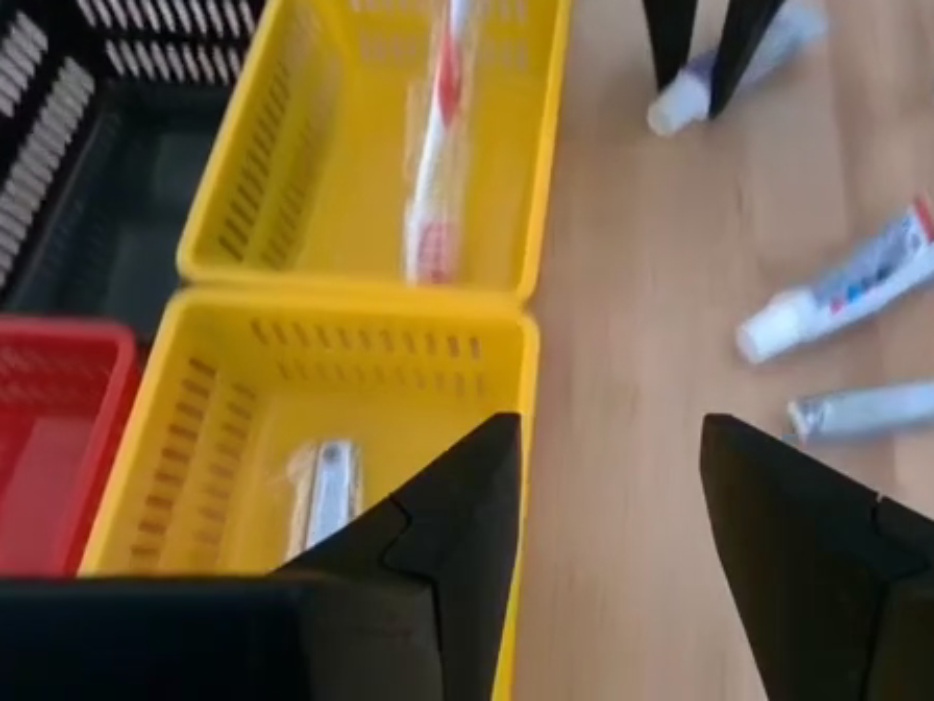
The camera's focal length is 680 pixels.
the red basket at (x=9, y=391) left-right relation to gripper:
Left.
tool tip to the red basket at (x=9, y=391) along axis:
11.5 cm.
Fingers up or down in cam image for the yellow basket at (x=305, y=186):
Up.
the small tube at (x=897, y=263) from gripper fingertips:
19.5 cm.
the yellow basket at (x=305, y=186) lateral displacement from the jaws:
Left by 11.2 cm.
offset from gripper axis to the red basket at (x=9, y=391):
Left by 20.0 cm, down by 4.3 cm.
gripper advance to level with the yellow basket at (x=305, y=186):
18.2 cm.
